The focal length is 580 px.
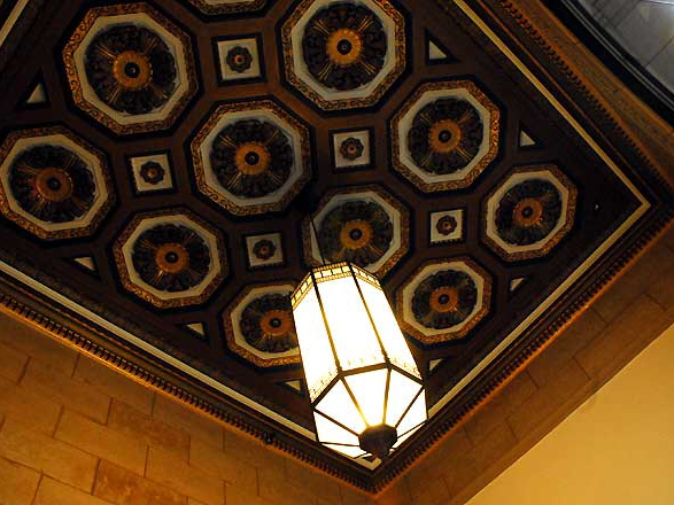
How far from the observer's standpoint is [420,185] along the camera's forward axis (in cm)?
436

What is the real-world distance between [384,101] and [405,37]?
445 millimetres

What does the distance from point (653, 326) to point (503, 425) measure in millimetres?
1307

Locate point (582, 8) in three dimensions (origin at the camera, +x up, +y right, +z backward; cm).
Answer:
(132, 133, -310)

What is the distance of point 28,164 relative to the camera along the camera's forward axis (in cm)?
375

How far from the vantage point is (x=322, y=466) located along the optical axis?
480cm

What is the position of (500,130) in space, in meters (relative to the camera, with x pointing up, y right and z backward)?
(0.89, 1.18, -4.17)

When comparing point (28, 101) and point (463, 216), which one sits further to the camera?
point (463, 216)

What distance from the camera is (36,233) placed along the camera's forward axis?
153 inches

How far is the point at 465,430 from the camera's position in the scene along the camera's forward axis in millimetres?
4674

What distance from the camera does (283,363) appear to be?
473 cm

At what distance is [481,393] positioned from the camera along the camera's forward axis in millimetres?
4676

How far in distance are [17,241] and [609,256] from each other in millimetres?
4177

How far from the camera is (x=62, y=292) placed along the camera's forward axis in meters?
3.96

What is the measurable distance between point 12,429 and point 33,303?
0.90 m

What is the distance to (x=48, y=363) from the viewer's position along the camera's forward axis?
3.62 m

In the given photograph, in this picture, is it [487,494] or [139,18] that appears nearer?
[139,18]

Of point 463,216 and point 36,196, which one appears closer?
point 36,196

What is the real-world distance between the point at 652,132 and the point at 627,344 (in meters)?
1.44

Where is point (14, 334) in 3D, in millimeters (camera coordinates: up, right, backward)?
(-503, -1975, -3577)

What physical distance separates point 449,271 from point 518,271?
21.6 inches
